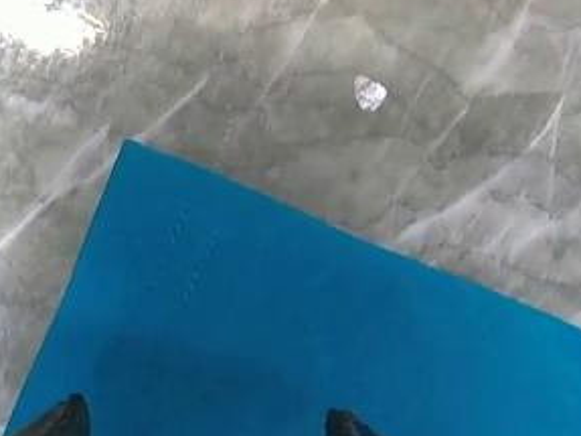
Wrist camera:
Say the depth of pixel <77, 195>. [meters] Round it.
About 0.16 m
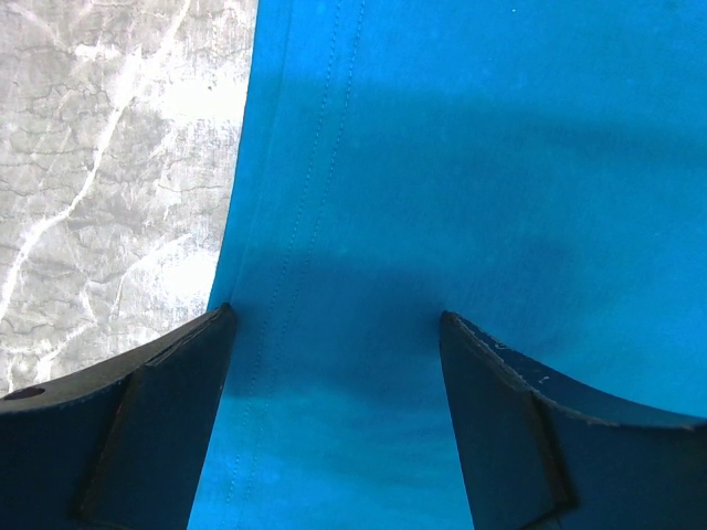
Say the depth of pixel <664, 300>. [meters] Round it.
About 0.15 m
